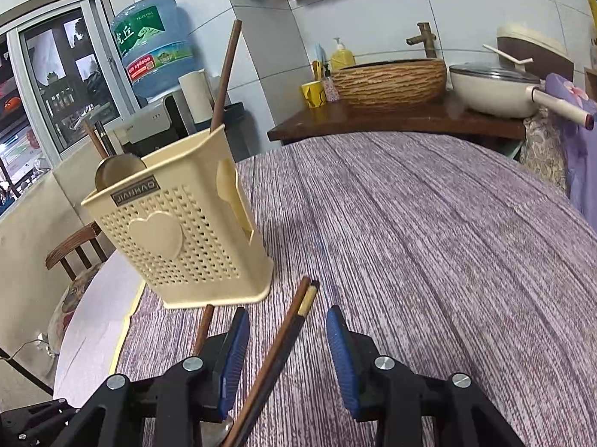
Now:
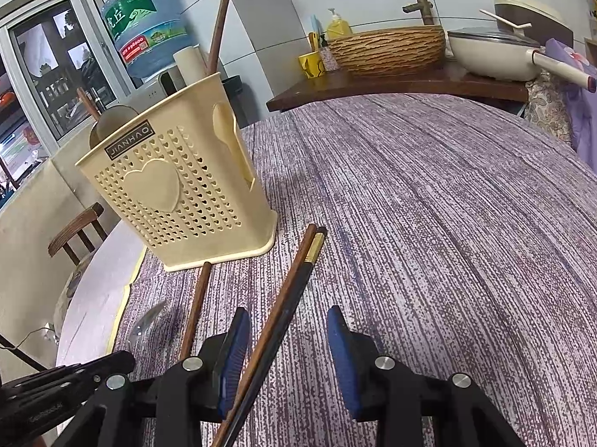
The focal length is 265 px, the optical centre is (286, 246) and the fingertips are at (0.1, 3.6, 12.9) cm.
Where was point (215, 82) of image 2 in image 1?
[220, 139]
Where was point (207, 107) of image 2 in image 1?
[212, 170]
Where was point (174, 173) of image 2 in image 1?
[177, 226]
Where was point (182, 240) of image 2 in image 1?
[183, 283]
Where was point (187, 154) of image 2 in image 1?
[191, 211]
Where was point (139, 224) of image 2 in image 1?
[142, 265]
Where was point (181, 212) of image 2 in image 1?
[183, 260]
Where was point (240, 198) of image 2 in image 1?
[240, 253]
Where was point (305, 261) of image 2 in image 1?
[298, 314]
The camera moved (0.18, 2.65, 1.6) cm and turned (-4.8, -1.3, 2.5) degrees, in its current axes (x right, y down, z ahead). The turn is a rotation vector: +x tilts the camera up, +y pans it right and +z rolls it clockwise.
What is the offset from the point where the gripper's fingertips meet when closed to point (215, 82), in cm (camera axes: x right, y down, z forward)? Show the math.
Match in image 1: (220, 139)
Lens distortion: too large to triangulate
Depth ≈ 16.6 cm
Right of the camera ≈ -5.4 cm
Down from the camera ≈ -12.3 cm
From the fingertips = (right, down, depth) - fingertips = (-5.4, -12.3, 16.6) - (0.1, 3.6, 12.9) = (-5.5, -15.9, 3.7) cm
Would the fingertips close on that exact spot? no
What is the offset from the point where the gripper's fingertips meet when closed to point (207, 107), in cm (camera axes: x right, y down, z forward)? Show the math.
Match in image 1: (212, 170)
Lens distortion: too large to triangulate
Depth ≈ 15.7 cm
Right of the camera ≈ -5.4 cm
Down from the camera ≈ -9.5 cm
From the fingertips = (right, down, depth) - fingertips = (-5.4, -9.5, 15.7) - (0.1, 3.6, 12.9) = (-5.5, -13.1, 2.8) cm
Would the fingertips close on that exact spot? no
